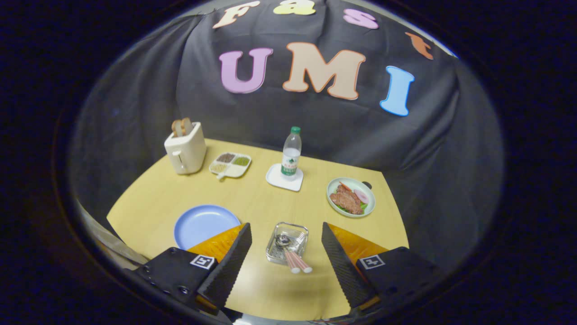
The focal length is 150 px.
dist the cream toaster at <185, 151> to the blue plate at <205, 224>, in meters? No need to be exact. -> roughly 0.31 m
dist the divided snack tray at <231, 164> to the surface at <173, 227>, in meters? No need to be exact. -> roughly 0.37 m
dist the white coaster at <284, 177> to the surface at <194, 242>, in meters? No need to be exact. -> roughly 0.41 m
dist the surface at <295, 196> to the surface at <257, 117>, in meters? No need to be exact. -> roughly 0.48 m
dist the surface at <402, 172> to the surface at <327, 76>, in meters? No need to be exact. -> roughly 0.70 m
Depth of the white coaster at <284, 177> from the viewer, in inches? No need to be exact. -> roughly 22 in
